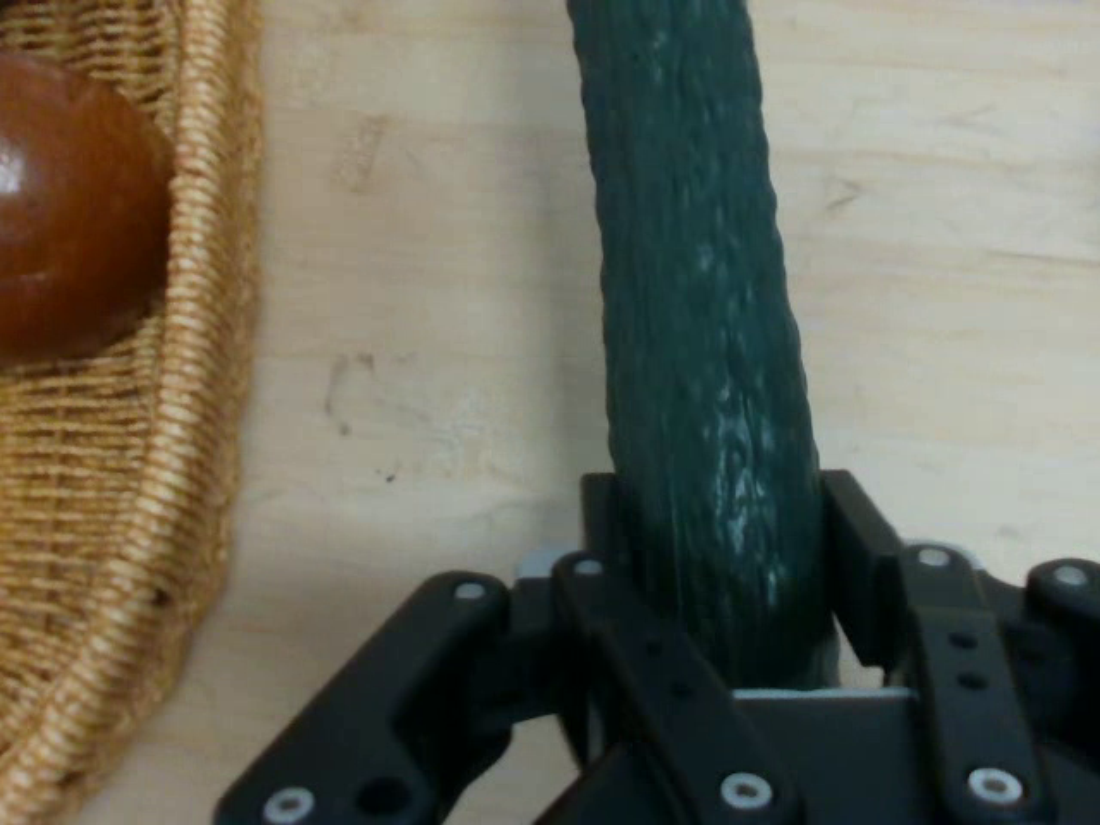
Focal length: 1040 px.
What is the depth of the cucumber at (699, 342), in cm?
17.2
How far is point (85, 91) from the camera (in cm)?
23.1
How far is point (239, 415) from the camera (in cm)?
26.0
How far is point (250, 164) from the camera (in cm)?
27.2
